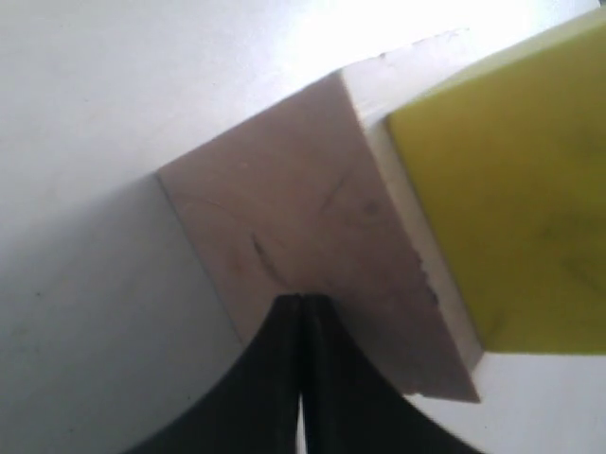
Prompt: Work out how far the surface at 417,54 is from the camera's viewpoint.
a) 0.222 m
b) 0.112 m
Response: b) 0.112 m

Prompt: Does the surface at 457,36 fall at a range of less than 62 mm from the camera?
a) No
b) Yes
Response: a) No

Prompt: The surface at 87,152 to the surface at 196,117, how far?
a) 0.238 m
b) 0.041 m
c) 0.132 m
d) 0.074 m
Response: b) 0.041 m

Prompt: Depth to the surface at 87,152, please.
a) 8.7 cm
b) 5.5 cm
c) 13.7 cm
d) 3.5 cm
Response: c) 13.7 cm

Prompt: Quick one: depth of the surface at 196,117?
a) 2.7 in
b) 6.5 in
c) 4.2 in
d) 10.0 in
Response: b) 6.5 in

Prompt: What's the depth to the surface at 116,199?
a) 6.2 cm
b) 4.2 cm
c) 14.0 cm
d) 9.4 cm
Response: c) 14.0 cm

